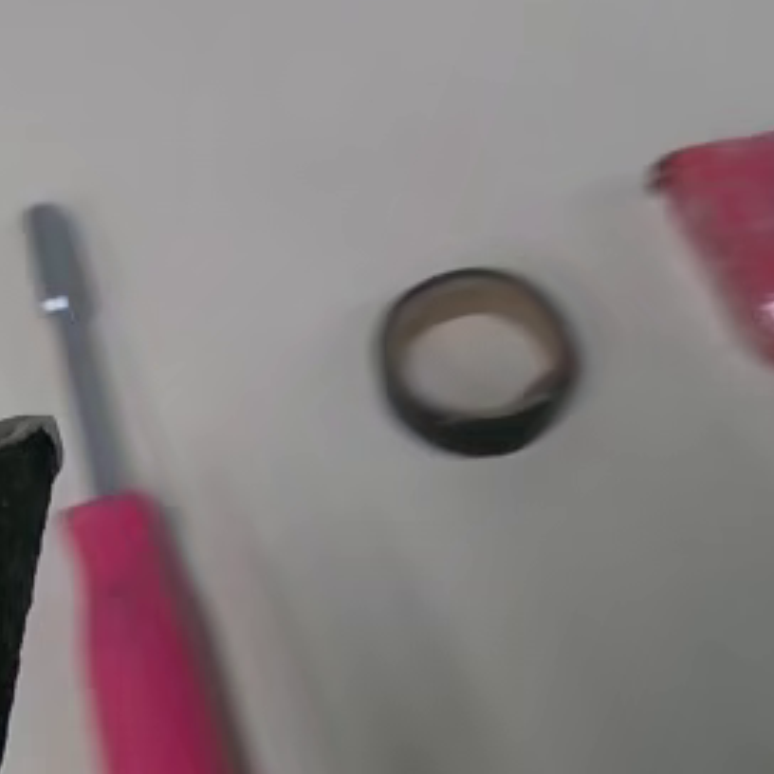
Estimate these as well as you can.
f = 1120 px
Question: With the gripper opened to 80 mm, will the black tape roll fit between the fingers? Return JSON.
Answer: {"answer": true}

